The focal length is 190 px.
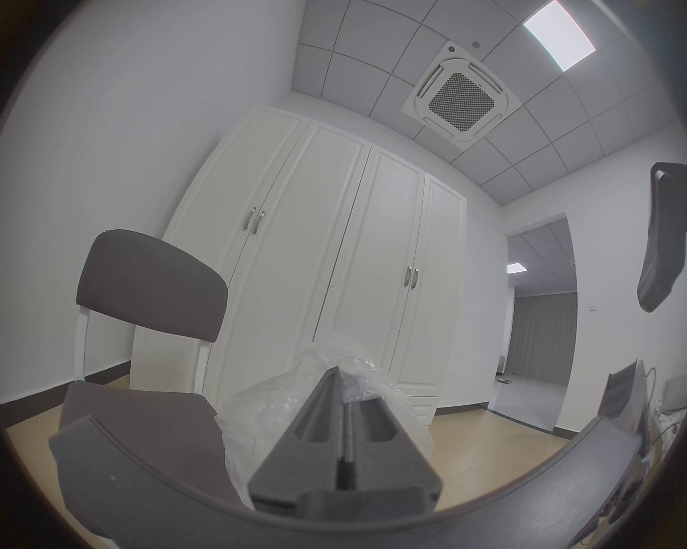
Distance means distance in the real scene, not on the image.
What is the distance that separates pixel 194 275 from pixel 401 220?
0.940 meters

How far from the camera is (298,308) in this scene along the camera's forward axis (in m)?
0.752

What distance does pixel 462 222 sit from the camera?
1.106 meters

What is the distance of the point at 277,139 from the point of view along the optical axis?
0.825 metres

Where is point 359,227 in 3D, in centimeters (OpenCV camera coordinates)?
(7.4, -23.3, 87.9)

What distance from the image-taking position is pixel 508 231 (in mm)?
2120

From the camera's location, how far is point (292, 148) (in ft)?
2.756

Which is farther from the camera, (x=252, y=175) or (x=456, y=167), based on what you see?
(x=456, y=167)

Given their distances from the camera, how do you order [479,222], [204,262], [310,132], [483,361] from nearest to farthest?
[204,262]
[310,132]
[483,361]
[479,222]

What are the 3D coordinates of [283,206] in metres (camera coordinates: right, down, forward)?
(-0.273, -0.311, 0.789)

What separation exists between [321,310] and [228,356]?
438mm

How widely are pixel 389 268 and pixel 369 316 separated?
254 mm

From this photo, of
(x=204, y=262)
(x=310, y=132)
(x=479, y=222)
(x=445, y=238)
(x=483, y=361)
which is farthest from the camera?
(x=479, y=222)

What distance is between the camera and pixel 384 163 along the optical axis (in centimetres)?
98.9

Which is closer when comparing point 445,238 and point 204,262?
point 204,262

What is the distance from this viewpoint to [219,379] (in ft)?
2.022

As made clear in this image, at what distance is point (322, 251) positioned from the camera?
2.667 feet

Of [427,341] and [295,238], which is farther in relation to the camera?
[427,341]

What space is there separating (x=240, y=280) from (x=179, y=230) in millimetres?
385

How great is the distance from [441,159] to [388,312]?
232.2cm

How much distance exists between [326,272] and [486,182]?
2787mm

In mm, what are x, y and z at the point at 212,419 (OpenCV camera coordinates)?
(-311, 341, 310)

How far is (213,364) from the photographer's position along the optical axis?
0.619 m
